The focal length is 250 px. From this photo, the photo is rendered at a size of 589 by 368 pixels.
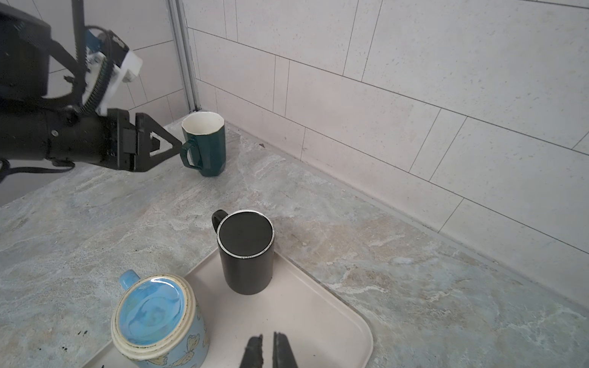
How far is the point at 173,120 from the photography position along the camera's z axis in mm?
775

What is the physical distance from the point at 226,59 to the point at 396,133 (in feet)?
1.453

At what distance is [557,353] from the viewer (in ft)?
1.241

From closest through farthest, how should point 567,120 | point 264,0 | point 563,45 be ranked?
point 563,45
point 567,120
point 264,0

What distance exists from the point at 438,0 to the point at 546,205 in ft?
1.050

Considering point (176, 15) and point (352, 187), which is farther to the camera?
point (176, 15)

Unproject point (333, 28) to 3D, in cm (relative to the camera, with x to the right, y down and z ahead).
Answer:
(6.4, -25.2, 47.9)

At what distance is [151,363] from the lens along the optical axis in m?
0.221

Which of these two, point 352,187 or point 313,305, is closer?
point 313,305

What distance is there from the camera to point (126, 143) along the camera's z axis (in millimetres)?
281

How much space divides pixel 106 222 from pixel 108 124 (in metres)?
0.253

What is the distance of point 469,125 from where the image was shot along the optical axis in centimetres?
43.1

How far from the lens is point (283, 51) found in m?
0.554

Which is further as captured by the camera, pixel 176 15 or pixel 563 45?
pixel 176 15

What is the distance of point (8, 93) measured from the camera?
8.11 inches

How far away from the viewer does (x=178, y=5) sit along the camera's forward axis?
644 mm

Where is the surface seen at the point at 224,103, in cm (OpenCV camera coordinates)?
(-20.9, -21.6, 74.0)

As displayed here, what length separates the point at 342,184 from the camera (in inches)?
23.07

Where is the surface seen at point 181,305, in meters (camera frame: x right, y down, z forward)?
(-0.118, 0.119, 0.246)

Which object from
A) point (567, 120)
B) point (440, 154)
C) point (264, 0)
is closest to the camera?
point (567, 120)

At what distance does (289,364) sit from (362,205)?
493mm

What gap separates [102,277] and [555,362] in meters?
0.669

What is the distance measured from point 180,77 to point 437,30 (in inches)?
25.29
